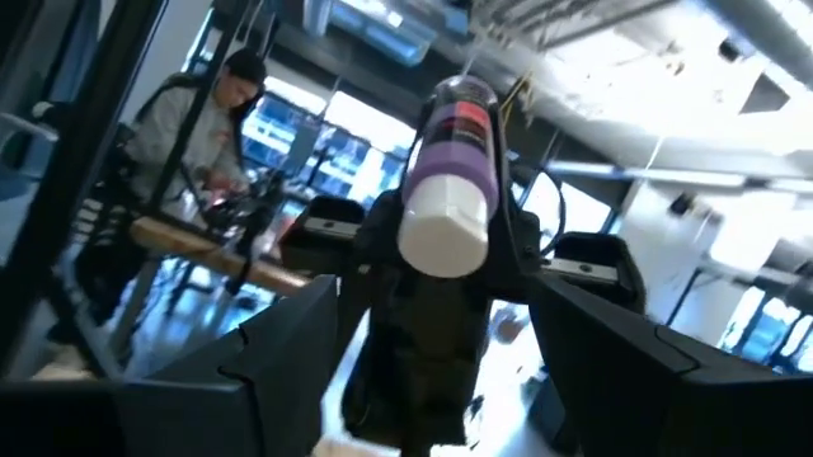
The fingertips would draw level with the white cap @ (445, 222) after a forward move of 0.024 m.
